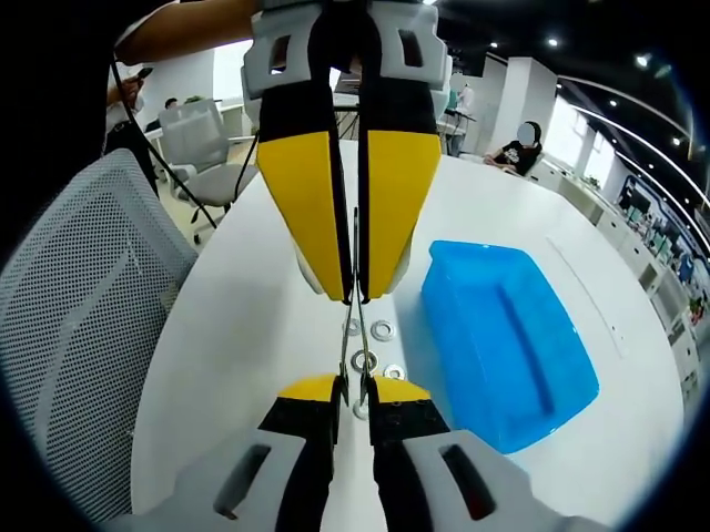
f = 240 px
What's the camera depth reading for point (520, 282)? (in millimeters) Format: JSON
Answer:
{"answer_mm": 202}
How far is point (267, 307) from where the picture was taken? (in millimeters) Format: JSON
Answer:
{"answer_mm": 185}
So how far away from us is point (358, 374) in this picture? (in millimeters) Format: JSON
Answer:
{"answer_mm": 153}
Given point (333, 354) and point (537, 211), return the one farther from the camera. Format: JSON
Answer:
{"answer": "point (537, 211)"}
How far does the camera sit from point (429, 381)? (in millimeters) Format: JSON
Answer:
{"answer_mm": 153}
Tell me the distance from the camera to point (269, 397). (in millimeters) Format: JSON
Answer:
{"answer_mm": 132}
Tell me how far it is between point (269, 397) and point (358, 374). (in millimeters) Format: JSON
Answer:
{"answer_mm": 64}
